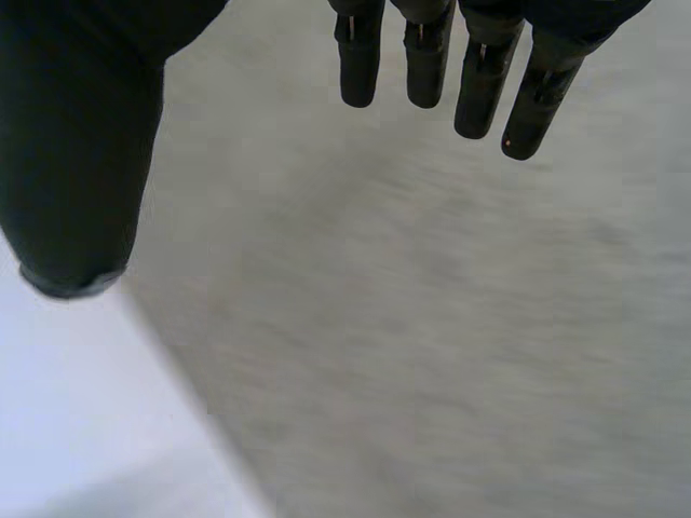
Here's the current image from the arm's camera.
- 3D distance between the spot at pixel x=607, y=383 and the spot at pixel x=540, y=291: 12.9cm
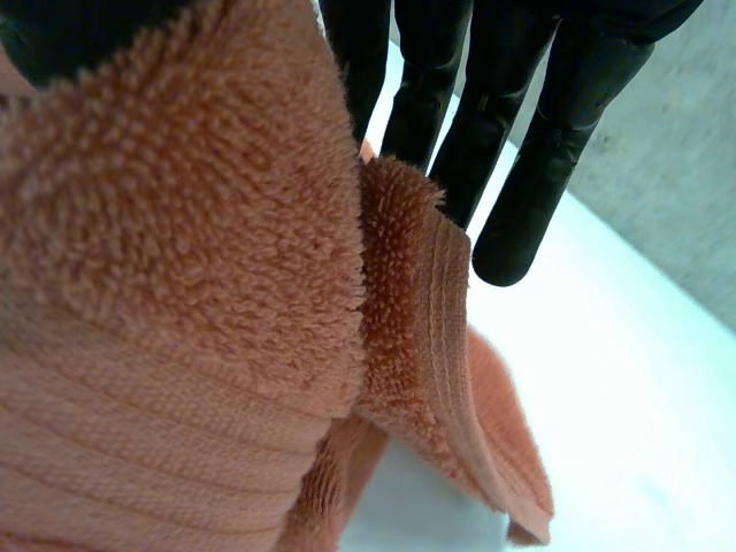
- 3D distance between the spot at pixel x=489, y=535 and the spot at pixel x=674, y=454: 18.7cm
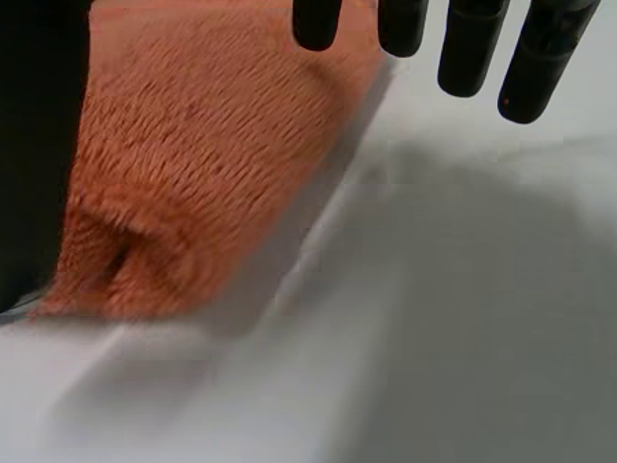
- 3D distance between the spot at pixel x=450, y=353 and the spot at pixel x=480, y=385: 1.1cm
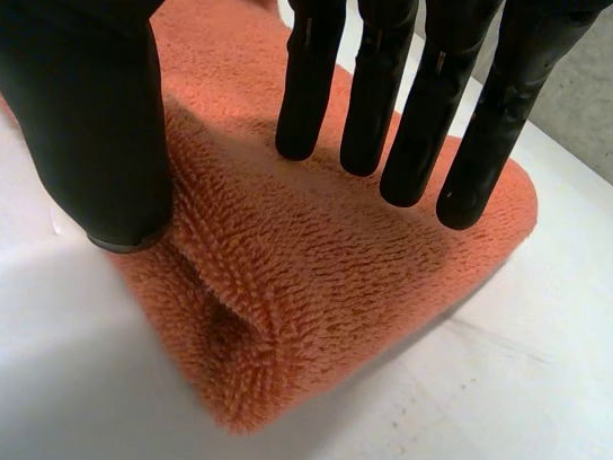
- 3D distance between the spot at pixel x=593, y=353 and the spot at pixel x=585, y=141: 45.2cm
